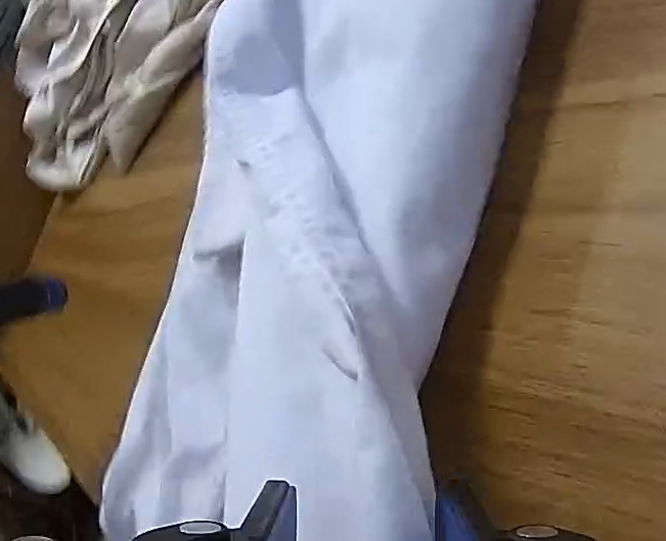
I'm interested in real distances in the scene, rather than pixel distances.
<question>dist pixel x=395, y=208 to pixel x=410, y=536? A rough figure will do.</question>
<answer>That's roughly 0.11 m.</answer>
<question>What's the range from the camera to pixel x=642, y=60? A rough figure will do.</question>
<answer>The depth is 0.20 m.</answer>
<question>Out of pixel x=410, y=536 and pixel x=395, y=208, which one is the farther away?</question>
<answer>pixel x=395, y=208</answer>
